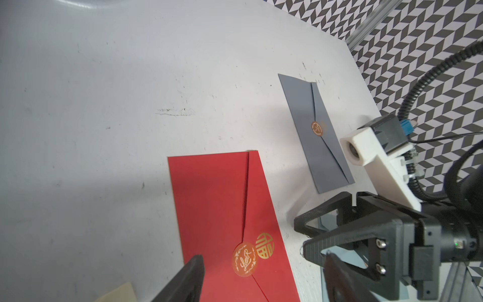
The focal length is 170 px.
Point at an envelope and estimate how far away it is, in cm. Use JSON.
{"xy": [225, 212], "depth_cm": 19.1}
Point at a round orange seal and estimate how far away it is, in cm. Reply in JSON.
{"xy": [244, 259], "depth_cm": 18.3}
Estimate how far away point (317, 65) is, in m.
0.44
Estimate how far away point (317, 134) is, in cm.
32.7
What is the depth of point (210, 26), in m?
0.28
